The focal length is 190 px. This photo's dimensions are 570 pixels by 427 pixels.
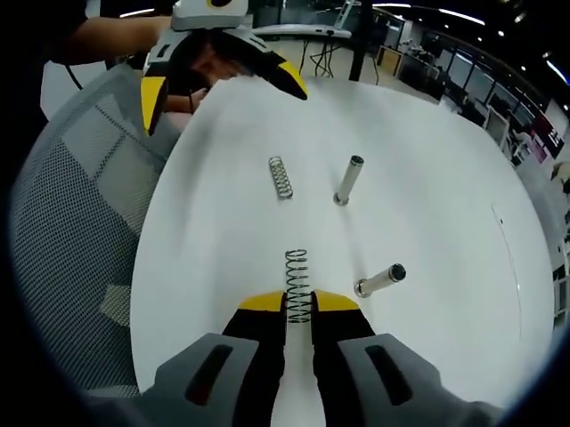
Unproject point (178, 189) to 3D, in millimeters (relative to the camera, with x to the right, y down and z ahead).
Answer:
(-134, -24, 192)

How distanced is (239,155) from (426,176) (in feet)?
0.89

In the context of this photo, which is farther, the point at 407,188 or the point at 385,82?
the point at 385,82

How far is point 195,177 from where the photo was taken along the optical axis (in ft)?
0.67

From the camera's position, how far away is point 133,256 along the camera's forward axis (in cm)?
15.7

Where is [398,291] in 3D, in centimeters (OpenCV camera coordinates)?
(9.8, 7.6, 14.3)

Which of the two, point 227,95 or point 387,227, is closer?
point 387,227

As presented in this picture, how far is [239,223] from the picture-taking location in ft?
0.57

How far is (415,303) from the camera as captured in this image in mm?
135

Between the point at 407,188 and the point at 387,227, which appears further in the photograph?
the point at 407,188

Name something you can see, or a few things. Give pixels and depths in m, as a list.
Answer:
- spring (298, 277): 0.149 m

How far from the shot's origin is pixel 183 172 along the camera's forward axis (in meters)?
0.21

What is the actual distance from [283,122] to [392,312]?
28.8 centimetres

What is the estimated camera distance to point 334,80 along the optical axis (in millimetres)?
427

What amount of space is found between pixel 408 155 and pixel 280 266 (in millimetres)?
260

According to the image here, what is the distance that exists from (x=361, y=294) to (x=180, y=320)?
15.6cm

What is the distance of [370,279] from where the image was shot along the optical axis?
4.93 inches

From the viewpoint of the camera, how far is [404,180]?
0.22 metres
